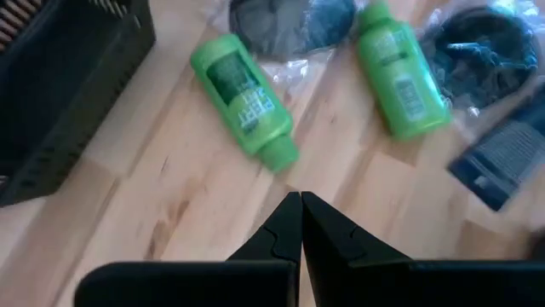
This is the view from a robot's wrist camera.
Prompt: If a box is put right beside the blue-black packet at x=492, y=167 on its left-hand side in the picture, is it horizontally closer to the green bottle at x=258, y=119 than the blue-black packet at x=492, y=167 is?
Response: Yes

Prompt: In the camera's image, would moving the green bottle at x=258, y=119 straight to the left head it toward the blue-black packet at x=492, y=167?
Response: No

